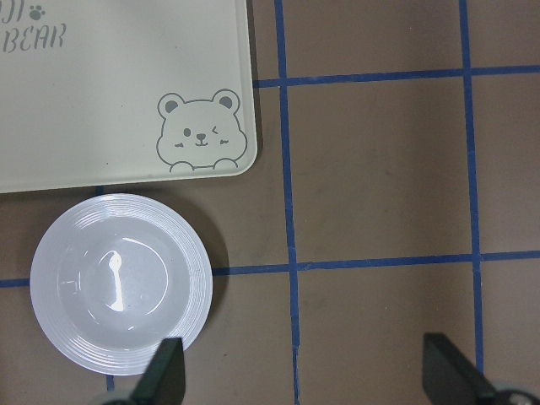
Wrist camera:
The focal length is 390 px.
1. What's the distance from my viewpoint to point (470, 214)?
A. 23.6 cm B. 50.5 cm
B
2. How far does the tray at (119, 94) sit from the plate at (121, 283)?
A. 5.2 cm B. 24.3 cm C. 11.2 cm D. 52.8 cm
B
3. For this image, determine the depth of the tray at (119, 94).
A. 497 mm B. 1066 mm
A
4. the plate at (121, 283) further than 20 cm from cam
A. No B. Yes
B
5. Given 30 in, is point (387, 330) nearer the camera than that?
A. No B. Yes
B
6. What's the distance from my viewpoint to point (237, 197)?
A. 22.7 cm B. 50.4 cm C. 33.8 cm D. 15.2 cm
B
